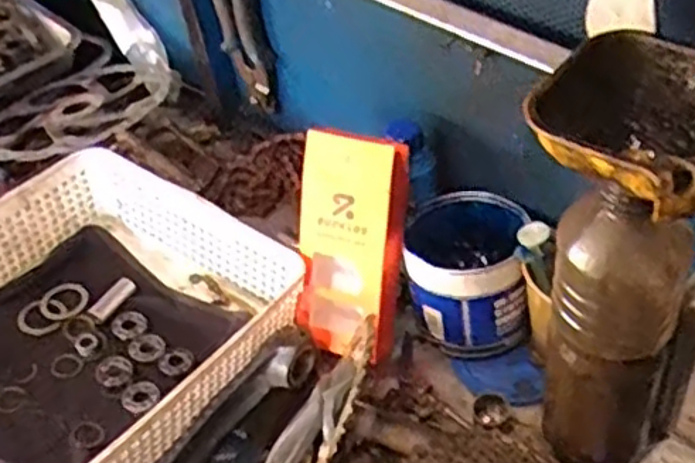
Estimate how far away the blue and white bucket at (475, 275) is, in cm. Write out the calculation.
Edges: (466, 190), (466, 358)
Actual size ≈ 13.8 cm
Size in pixels = 358 - 190 = 168 px
Focal length ≈ 830 px
Depth = focal length · actual size / size in pixels = 830 · 13.8 / 168 = 68.2 cm
